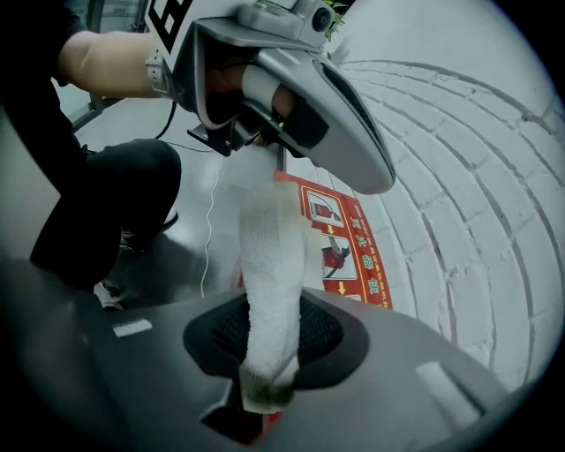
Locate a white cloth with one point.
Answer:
(271, 257)

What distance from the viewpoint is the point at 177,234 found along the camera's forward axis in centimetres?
64.5

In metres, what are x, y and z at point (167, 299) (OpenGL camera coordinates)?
(-0.562, -0.387, -0.480)

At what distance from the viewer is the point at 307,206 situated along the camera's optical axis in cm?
19.7

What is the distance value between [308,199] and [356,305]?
0.168 m

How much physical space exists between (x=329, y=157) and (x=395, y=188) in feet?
0.968

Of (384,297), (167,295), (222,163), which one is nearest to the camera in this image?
(384,297)

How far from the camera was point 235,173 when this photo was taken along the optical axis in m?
1.043

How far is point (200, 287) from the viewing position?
0.573m

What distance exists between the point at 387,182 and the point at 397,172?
28.5 centimetres

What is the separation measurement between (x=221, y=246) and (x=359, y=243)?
710 mm

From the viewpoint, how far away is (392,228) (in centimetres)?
23.5

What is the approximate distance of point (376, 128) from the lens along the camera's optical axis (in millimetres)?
68

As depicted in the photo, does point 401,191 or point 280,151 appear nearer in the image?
point 401,191

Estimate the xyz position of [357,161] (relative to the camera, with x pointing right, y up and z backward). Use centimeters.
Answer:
(3.9, 3.1, -6.0)

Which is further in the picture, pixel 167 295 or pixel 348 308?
pixel 167 295

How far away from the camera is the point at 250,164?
1.167 meters

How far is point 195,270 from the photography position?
0.602 m
